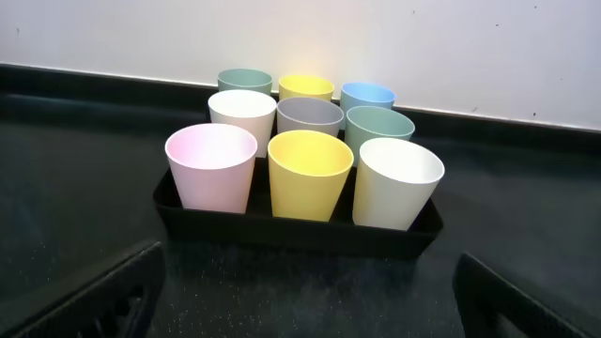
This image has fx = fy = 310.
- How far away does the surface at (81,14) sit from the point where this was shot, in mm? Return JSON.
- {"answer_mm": 454}
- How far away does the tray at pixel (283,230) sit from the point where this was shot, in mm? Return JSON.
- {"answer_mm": 271}
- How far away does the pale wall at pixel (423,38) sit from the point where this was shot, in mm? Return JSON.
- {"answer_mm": 447}
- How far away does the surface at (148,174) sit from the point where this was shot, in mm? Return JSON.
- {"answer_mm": 369}
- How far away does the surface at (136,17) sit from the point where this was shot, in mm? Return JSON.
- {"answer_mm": 454}
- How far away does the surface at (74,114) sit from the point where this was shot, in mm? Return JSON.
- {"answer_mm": 481}
